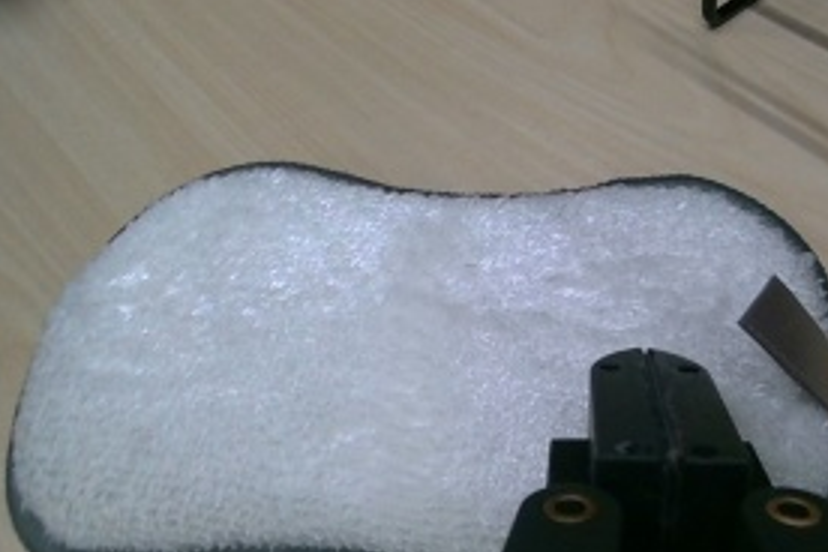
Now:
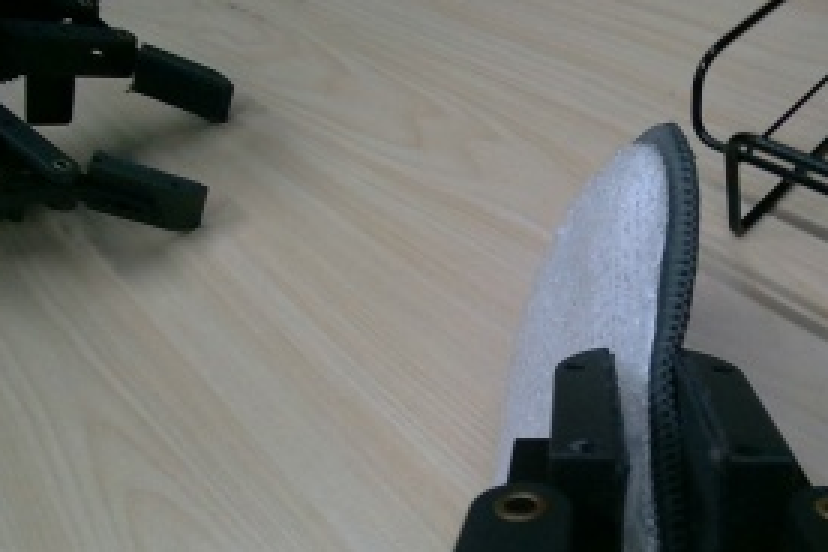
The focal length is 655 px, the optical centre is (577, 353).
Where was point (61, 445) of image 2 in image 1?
out of view
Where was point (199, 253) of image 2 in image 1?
[63, 0]
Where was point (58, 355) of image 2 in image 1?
out of view
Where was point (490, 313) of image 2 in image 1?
[409, 88]
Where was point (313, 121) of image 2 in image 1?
out of view
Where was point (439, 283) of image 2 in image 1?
[352, 52]
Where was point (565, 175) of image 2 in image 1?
out of view
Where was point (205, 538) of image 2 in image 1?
[30, 307]
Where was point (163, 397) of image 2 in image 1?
out of view
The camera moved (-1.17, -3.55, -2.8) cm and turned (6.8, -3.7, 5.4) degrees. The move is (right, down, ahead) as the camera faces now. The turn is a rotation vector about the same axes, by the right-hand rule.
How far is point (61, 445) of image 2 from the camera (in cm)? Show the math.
Same point in image 1: out of view, so can't triangulate
Depth by eye ≈ 22.7 cm
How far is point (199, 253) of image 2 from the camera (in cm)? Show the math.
Same point in image 1: (63, 0)
Lens distortion: small
With the camera's turn undone = (63, 0) rotated by (-6.8, 3.7, -5.4) degrees = (126, 150)
Disparity in y = 150 − 253 = -103 px
Pixels from centre = 150 − 353 = -203 px
Depth = (focal length × move down − pixels from centre × move ahead) ÷ disparity = (655 × (-3.55) − (-203) × (-2.8)) ÷ (-103) = (-2325.25 − 568.4) ÷ (-103) = -2893.65 ÷ (-103) = 28.1 cm
